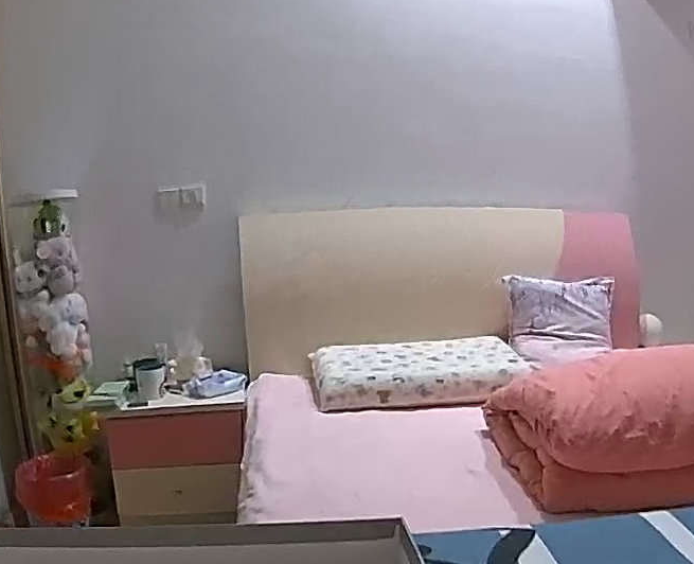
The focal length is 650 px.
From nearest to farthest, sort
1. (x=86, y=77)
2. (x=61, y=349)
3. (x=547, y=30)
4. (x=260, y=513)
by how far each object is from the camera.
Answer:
(x=260, y=513), (x=61, y=349), (x=86, y=77), (x=547, y=30)

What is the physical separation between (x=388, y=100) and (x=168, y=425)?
54.24 inches

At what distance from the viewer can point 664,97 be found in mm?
2458

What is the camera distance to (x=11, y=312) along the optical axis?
85.51 inches

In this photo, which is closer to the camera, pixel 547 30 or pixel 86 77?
pixel 86 77

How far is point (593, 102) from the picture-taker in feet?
7.943

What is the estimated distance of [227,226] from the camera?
229.4 centimetres

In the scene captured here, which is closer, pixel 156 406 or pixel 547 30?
pixel 156 406

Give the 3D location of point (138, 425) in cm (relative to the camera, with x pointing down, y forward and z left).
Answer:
(44.3, 194.3, 65.2)

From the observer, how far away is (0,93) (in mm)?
2177

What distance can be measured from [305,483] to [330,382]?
1.835 feet

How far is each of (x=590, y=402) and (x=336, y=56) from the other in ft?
5.275

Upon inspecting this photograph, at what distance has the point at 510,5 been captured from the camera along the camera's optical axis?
2.374 metres

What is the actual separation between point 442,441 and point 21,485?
1314 millimetres

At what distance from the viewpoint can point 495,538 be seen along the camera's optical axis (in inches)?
17.86

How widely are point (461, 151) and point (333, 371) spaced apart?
3.232ft

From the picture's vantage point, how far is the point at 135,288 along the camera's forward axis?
2.262 meters

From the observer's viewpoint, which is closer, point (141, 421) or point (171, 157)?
point (141, 421)

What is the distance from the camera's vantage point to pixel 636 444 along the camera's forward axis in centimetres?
111.2

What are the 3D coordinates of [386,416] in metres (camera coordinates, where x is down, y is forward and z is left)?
(0.362, 1.771, -0.111)

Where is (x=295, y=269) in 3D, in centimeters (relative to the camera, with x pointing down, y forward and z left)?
(-4.2, 225.8, 17.7)

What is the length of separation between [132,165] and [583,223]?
5.411ft

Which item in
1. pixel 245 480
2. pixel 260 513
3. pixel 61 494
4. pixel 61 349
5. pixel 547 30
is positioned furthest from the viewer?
pixel 547 30
